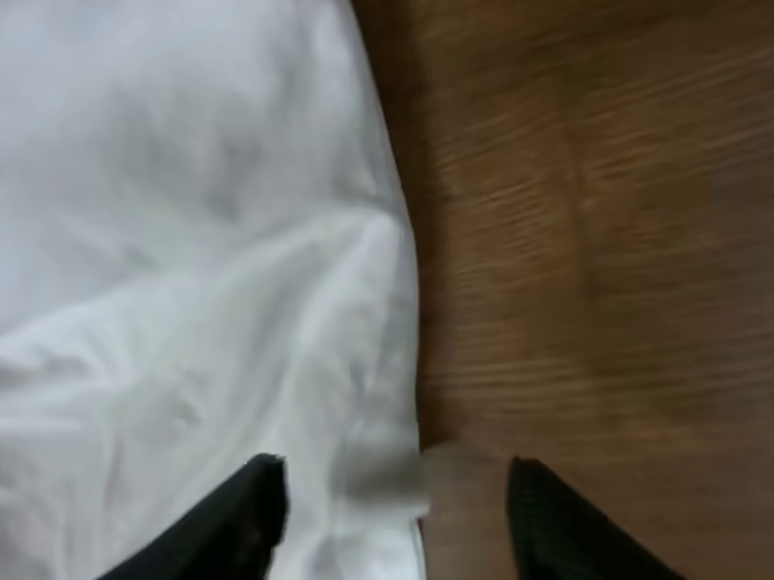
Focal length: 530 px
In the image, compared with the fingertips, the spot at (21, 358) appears higher.
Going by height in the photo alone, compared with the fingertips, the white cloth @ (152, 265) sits higher.
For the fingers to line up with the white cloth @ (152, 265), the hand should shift 0.079 metres left.
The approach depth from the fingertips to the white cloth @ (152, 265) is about 0.084 metres.
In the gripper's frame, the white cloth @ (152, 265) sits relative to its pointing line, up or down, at 0.008 metres up.
